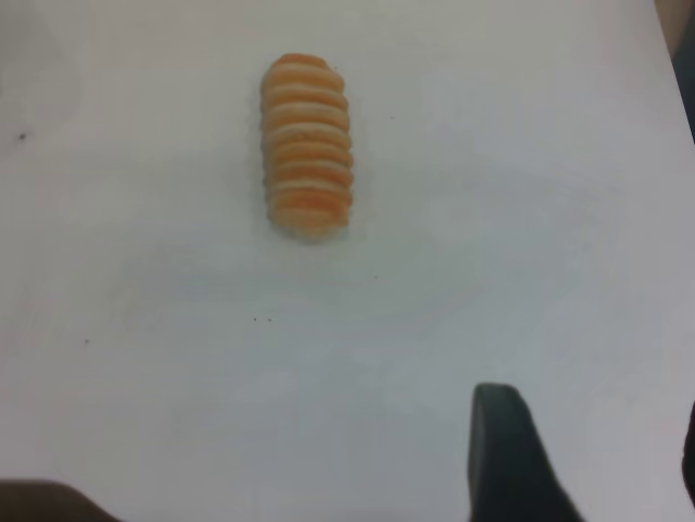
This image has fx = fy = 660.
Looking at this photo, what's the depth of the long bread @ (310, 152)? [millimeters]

456 mm

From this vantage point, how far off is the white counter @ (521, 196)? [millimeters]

500 mm

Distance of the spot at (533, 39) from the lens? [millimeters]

569 mm

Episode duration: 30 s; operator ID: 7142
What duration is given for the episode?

30 s

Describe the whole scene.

A pale, mostly bare surface with a few small dark specks fills most of the view. A single ridged, golden-orange item that looks like bread lies on it toward the top. Dark, blurry shapes show along the bottom and right edges.

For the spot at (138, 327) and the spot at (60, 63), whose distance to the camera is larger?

The spot at (60, 63)

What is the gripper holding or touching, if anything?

Nothing visible

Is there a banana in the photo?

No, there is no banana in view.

